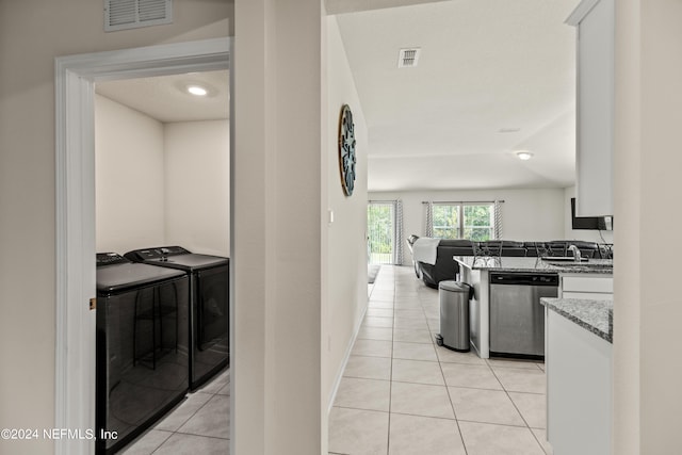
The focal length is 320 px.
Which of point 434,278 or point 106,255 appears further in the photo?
point 434,278

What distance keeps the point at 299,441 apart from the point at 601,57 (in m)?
1.90

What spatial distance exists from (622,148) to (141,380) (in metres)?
2.66

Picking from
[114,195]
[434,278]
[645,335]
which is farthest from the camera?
[434,278]

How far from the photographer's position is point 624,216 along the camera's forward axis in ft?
3.45

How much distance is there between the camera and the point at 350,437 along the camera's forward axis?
1.97m

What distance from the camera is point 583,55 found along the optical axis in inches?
51.3

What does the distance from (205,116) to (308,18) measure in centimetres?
223

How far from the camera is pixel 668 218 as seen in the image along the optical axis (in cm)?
101

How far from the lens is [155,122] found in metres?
3.26

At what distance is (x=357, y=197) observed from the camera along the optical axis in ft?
12.4

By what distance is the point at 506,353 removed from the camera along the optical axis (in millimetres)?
3088

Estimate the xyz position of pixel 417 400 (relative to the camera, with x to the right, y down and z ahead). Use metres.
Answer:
(0.56, 1.26, 2.37)

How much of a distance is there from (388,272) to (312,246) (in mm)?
7564

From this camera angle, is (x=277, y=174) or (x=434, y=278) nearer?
(x=277, y=174)

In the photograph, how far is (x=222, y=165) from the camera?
328cm

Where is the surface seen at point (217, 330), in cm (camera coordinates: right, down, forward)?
(-107, 90, 283)

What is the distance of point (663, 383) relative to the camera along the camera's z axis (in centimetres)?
100

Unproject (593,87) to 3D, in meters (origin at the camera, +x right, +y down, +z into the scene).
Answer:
(0.97, -0.54, 1.25)

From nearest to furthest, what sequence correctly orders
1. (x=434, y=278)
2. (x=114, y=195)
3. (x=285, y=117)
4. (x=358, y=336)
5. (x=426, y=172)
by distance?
(x=285, y=117)
(x=114, y=195)
(x=358, y=336)
(x=434, y=278)
(x=426, y=172)

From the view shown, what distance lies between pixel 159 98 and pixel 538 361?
415 centimetres

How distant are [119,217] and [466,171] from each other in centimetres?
783

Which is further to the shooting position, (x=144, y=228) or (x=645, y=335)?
(x=144, y=228)
